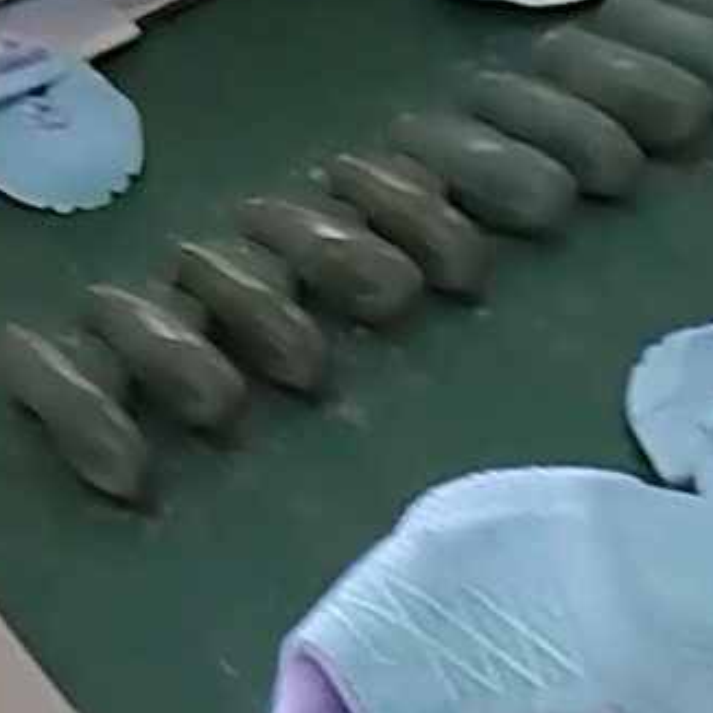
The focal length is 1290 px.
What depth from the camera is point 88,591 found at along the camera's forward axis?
32.00 inches

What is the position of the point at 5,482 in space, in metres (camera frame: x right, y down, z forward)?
(-0.240, 0.085, 0.863)

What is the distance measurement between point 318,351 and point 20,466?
0.729 feet

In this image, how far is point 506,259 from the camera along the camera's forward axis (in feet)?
3.387

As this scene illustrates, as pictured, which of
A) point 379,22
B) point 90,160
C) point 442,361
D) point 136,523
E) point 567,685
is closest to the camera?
point 567,685

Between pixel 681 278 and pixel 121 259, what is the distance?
43.8 centimetres

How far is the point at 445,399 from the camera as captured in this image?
93.5 cm

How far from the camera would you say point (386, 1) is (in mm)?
1248

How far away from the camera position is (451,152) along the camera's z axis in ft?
3.418

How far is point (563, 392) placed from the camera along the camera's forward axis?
92.6 centimetres

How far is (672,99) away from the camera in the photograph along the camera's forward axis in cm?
107.9

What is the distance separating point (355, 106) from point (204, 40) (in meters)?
0.170

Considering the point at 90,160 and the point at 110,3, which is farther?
the point at 110,3

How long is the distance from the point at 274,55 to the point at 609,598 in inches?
37.37

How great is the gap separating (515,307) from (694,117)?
22.9 centimetres

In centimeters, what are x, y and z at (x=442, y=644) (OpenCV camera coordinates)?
(2.2, 7.4, 32.7)

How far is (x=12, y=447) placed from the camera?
0.890m

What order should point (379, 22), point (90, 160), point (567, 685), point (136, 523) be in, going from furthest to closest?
point (379, 22) > point (90, 160) > point (136, 523) > point (567, 685)

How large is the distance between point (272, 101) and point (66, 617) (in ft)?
1.760

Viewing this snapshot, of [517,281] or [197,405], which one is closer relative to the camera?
[197,405]

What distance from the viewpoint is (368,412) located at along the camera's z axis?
3.036 ft

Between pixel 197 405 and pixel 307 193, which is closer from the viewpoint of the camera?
pixel 197 405

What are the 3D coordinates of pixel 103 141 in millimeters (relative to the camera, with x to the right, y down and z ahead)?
(-214, -180, 1102)
